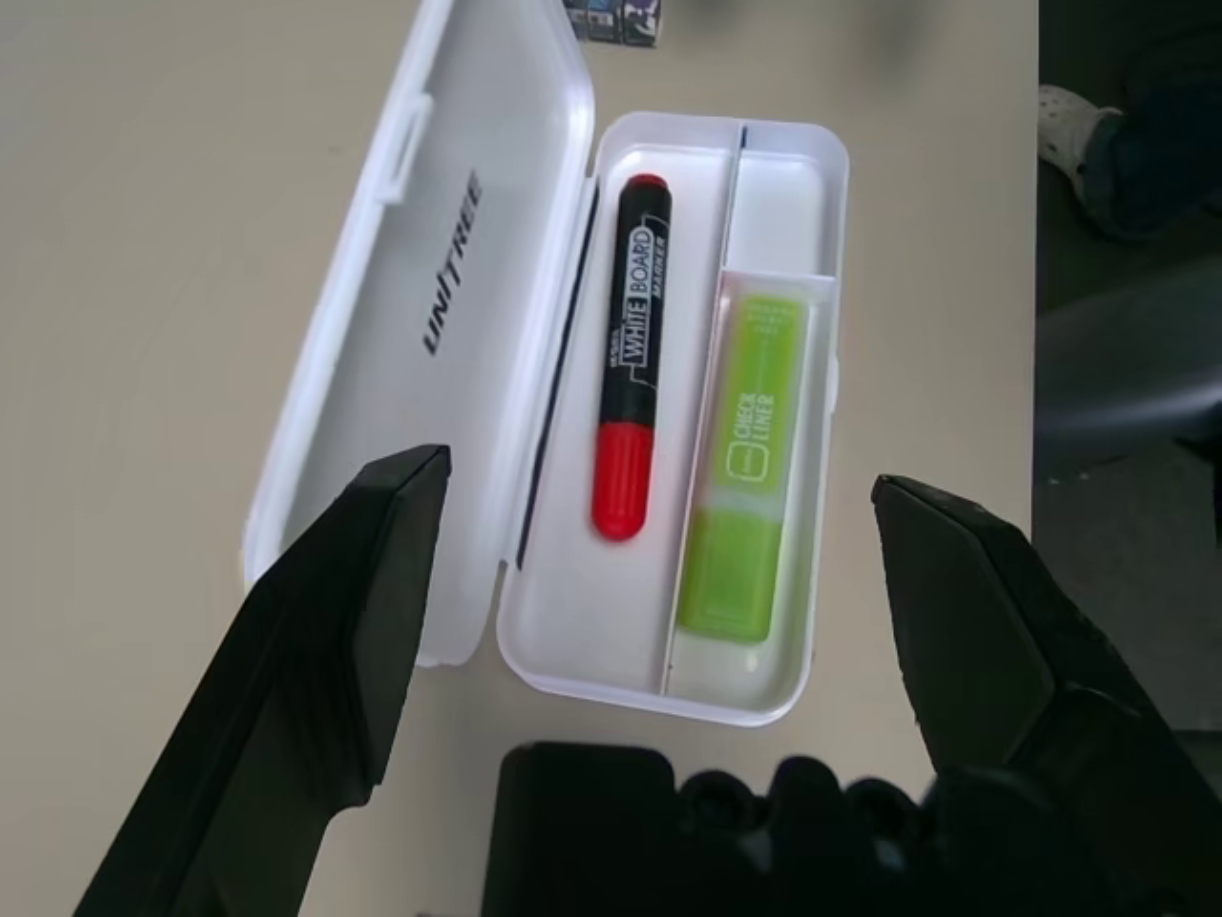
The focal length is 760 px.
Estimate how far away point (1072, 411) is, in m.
0.411
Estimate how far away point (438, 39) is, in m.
0.178
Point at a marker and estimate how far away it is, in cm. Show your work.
Pixel: (642, 228)
Opposite edges: (608, 355), (657, 359)
Size in the image = sqrt((657 - 608)^2 + (359 - 355)^2) = 49 px
Real size ≈ 1.5 cm
Depth = focal length * real size / size in the image = 760 * 1.5 / 49 = 23.3 cm
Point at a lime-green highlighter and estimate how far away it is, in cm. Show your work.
Pixel: (736, 526)
Opposite edges: (702, 462), (787, 473)
Size in the image = sqrt((787 - 702)^2 + (473 - 462)^2) = 86 px
Real size ≈ 2.5 cm
Depth = focal length * real size / size in the image = 760 * 2.5 / 86 = 22.1 cm
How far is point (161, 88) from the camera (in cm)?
31.9
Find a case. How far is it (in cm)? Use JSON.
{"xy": [455, 335], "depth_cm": 20.3}
